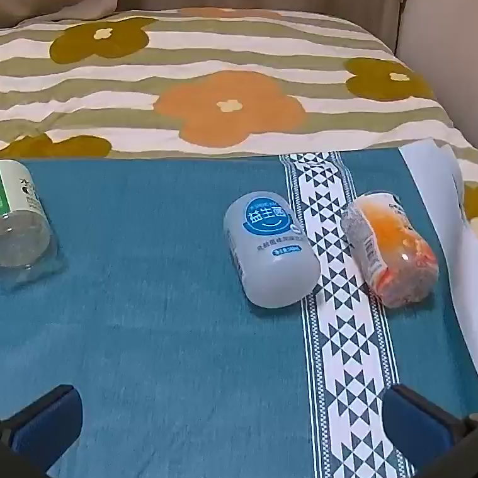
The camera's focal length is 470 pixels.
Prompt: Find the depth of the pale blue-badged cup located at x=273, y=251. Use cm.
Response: 33.2 centimeters or so.

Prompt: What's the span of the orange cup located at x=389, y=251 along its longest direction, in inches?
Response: Probably 3.9 inches.

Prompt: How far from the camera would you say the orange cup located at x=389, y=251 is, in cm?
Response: I'd estimate 34.4 centimeters.

